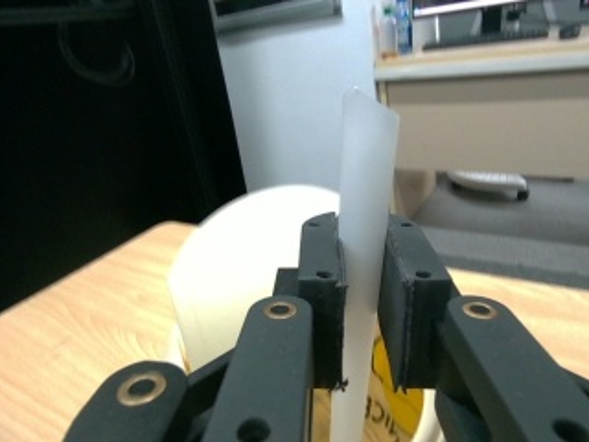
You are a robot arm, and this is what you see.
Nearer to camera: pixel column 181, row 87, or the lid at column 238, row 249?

lid at column 238, row 249

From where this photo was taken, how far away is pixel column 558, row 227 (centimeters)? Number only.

151.2

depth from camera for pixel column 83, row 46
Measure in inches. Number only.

55.0

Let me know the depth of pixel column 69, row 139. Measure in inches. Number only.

55.3

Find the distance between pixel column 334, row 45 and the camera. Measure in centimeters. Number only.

143.5

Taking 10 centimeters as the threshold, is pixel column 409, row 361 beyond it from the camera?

No.

